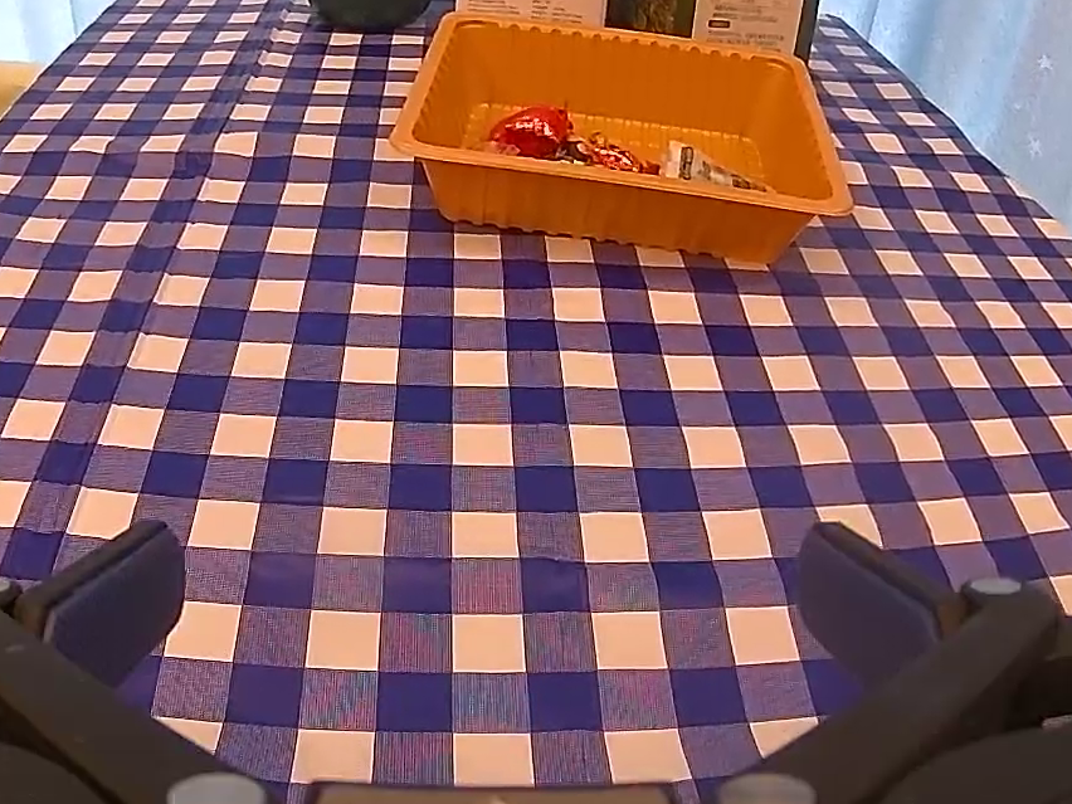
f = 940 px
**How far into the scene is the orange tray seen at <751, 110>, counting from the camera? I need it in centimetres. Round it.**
From where the picture was taken, the orange tray seen at <751, 110> is about 68 centimetres away.

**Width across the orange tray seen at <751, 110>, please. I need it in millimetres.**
Width-wise, the orange tray seen at <751, 110> comes in at 269 millimetres.

